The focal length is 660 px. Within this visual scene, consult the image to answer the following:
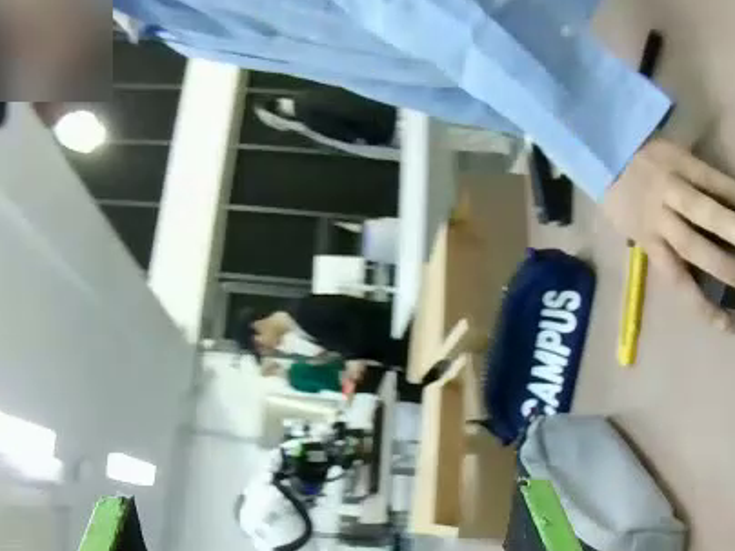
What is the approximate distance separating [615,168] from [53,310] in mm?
3379

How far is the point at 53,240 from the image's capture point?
3209mm

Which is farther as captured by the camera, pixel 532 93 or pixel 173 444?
pixel 173 444

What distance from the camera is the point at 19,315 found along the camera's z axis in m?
2.871

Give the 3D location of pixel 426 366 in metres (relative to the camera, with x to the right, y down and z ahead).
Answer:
(0.103, 0.155, 1.132)

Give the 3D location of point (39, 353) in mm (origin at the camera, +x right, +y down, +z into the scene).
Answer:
(-1680, 385, 3101)

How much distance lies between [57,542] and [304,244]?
3.925 m

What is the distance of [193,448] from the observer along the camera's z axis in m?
6.192

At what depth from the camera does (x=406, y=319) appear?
7.820 ft

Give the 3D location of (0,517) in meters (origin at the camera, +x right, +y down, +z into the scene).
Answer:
(-1.719, 1.133, 2.649)

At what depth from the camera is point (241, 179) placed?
6561 millimetres

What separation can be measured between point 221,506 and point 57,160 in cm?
404.3

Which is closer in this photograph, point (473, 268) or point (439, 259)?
point (473, 268)

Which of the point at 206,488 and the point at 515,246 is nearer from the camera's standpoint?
the point at 515,246

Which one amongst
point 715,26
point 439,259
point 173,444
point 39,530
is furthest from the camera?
point 173,444

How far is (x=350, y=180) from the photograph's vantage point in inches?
261.69

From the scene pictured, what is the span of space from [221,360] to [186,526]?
1691mm

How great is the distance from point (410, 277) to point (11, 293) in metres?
1.852

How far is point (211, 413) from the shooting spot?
249.61 inches

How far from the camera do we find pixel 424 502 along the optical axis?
1022 mm

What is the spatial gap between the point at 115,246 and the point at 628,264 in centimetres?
405.3

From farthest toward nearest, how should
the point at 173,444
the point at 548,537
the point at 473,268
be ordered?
the point at 173,444, the point at 473,268, the point at 548,537

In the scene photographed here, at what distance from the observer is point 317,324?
282.5 centimetres
